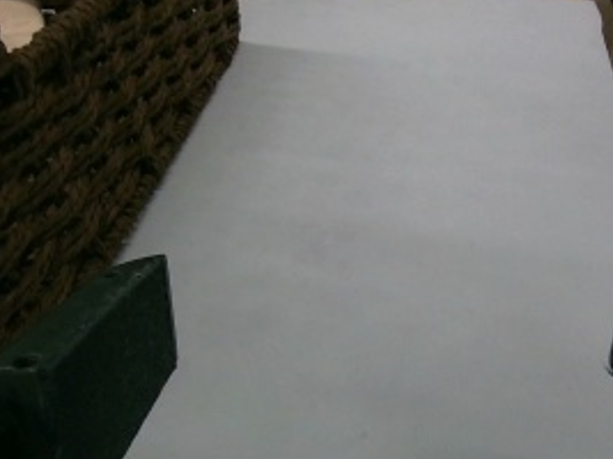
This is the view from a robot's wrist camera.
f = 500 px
distance between the point at column 354, row 51 and the basket near column 10, row 175 ... 239 mm
distance camera to the point at column 570, row 285 ... 201 mm
depth at the basket near column 10, row 175 ... 164 mm
depth reading for the point at column 60, row 237 ... 191 mm
viewer distance to the point at column 469, row 49 ... 338 mm
the point at column 301, row 138 z-depth ... 276 mm
